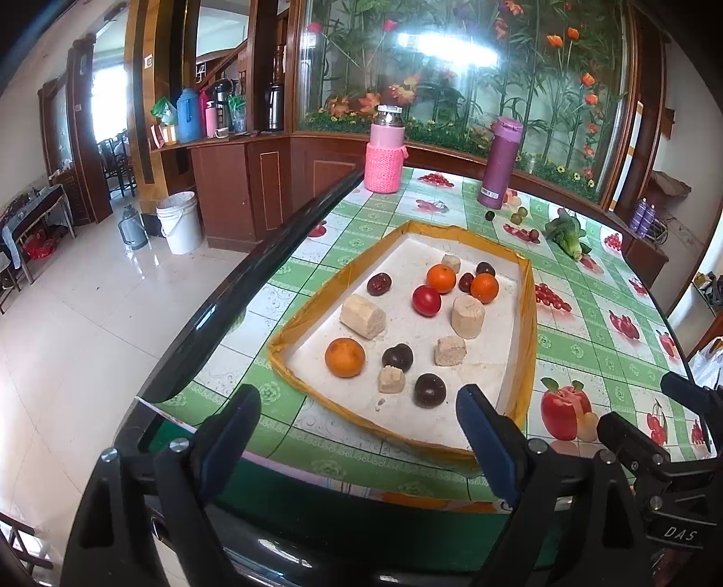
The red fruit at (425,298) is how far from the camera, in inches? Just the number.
10.8

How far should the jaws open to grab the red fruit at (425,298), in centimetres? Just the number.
3.1

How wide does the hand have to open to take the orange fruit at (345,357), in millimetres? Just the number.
32

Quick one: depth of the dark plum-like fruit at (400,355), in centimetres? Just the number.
22.4

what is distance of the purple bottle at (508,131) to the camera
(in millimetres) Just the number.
429

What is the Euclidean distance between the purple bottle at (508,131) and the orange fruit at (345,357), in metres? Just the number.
0.572

